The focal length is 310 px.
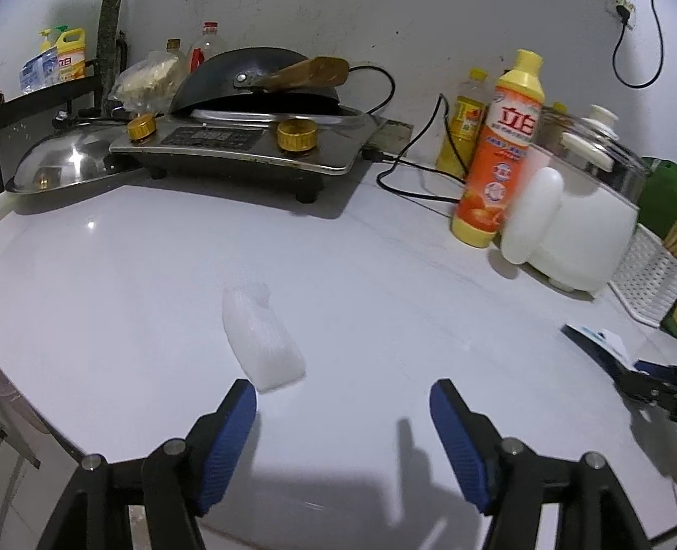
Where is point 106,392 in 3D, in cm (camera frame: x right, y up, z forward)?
(-13.1, -6.2, 12.8)

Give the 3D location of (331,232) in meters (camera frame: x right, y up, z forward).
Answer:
(-0.007, 0.042, 0.301)

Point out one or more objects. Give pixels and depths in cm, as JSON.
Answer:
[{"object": "crumpled white plastic wrapper", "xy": [263, 343], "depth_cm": 14.9}, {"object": "tags", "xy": [602, 343], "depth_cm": 21.7}, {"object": "wok", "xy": [220, 82], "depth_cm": 36.0}]

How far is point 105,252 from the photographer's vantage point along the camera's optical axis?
226mm

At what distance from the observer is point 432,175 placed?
0.556m

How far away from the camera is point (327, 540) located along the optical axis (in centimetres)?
9.5

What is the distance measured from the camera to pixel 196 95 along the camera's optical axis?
370 millimetres

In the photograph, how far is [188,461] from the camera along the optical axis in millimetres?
65

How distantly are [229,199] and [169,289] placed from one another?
0.161m

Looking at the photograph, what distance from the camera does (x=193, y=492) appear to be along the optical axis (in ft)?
0.183

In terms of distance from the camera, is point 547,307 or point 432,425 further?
point 547,307

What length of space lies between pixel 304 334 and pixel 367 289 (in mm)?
70

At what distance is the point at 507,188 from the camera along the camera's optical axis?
0.284 meters

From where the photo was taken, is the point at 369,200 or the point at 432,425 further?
the point at 369,200

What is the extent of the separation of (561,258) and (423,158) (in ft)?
1.446

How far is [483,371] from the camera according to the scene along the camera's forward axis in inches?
7.29

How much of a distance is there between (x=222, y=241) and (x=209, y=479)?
227 millimetres

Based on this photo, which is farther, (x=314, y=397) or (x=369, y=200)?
(x=369, y=200)
